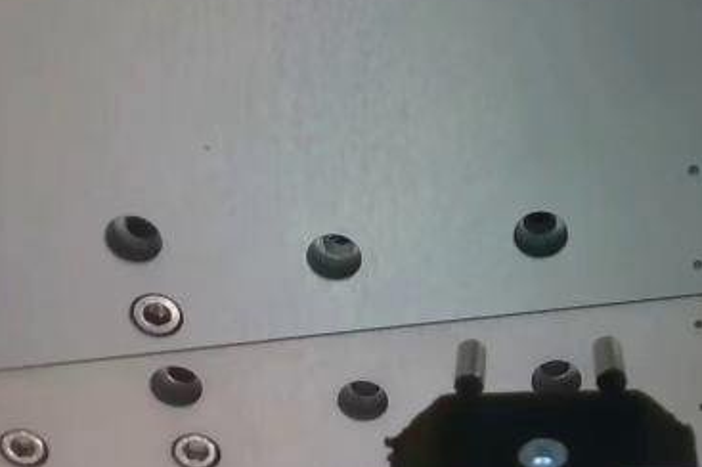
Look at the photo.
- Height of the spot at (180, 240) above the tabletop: 0.0 centimetres
